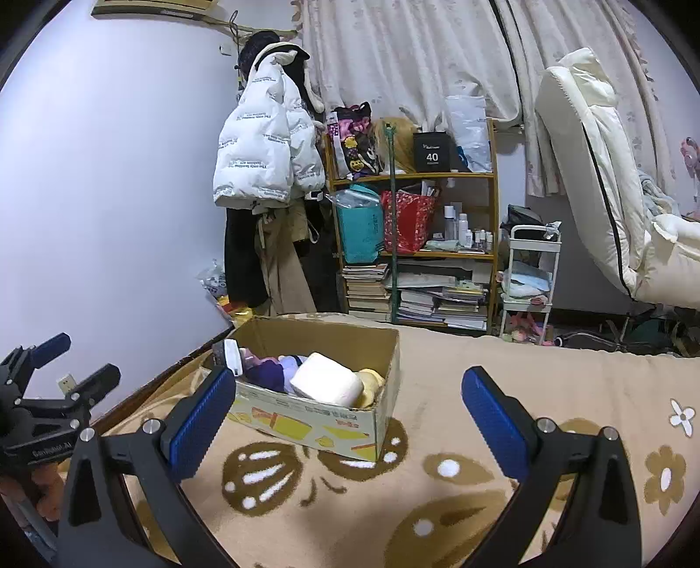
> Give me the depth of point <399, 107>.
Point <399, 107> sits about 105.1 cm away.
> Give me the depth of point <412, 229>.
Point <412, 229> sits about 105.7 cm away.
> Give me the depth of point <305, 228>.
Point <305, 228> sits about 121.9 cm away.
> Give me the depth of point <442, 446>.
Point <442, 446> sits about 29.3 cm away.
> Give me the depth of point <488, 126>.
Point <488, 126> sits about 78.7 cm away.
